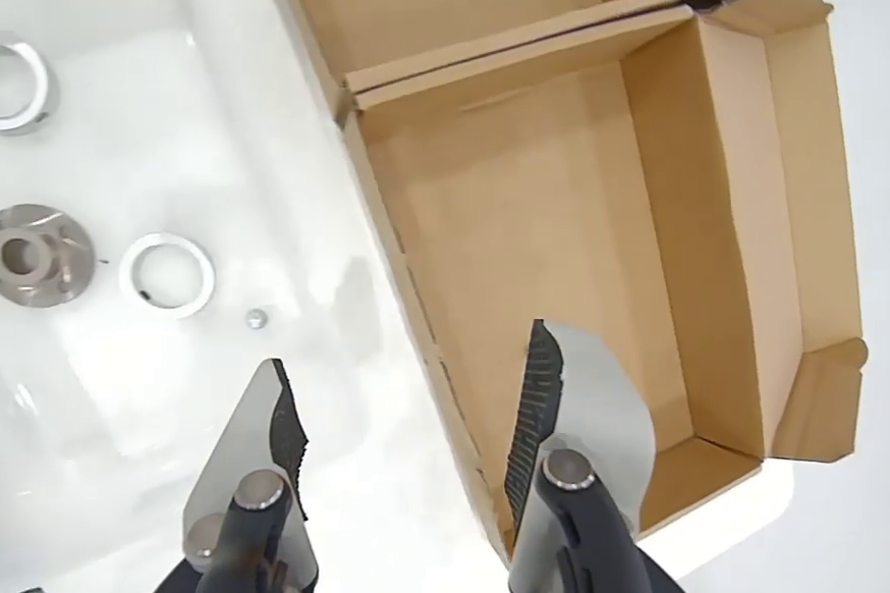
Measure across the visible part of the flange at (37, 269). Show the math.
True span ≈ 5.6 cm
Opposite edges: (37, 205), (37, 308)
Span in the image = 308 - 205 = 103 px
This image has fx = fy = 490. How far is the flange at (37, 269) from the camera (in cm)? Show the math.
Depth = focal length * true span / span in the image = 490 * 5.6 / 103 = 26.6 cm
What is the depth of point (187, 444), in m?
0.31
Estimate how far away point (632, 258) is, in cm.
37.0
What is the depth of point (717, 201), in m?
0.31
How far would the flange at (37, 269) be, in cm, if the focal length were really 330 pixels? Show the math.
Depth = focal length * true span / span in the image = 330 * 5.6 / 103 = 17.9 cm
